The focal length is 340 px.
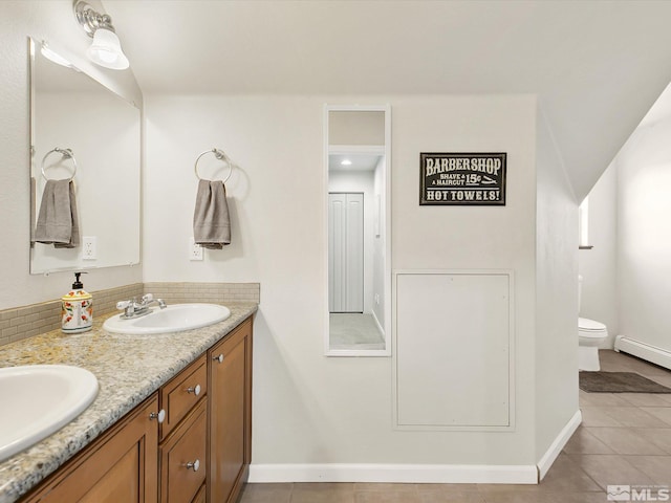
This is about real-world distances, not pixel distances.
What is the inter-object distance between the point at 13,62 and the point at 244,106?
3.06 feet

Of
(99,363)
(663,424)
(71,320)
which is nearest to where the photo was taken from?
(99,363)

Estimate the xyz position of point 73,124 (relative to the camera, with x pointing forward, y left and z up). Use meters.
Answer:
(1.40, 1.08, 0.53)

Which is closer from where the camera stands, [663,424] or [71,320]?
[71,320]

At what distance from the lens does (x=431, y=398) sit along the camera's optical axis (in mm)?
1831

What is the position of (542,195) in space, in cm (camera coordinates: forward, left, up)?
(188, -115, 31)

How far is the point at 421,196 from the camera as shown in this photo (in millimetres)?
1831

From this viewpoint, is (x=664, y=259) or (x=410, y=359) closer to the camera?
(x=410, y=359)

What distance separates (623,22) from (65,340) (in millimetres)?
2569

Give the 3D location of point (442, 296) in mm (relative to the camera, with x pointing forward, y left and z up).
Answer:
(1838, -583, -242)

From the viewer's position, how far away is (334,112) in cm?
184

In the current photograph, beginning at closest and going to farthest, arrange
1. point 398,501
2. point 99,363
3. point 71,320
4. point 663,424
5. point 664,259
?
point 99,363 < point 71,320 < point 398,501 < point 663,424 < point 664,259

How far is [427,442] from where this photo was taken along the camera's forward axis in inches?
72.0

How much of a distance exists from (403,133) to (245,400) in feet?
5.33

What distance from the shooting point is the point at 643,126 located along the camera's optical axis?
136 inches

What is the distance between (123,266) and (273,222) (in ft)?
2.56

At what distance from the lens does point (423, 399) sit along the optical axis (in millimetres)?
1831

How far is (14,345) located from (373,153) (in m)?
1.67

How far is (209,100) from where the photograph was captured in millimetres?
1854

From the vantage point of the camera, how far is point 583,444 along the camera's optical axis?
210 centimetres

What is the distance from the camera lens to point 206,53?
5.46 ft

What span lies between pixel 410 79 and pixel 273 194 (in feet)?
3.07

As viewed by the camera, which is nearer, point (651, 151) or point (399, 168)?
point (399, 168)
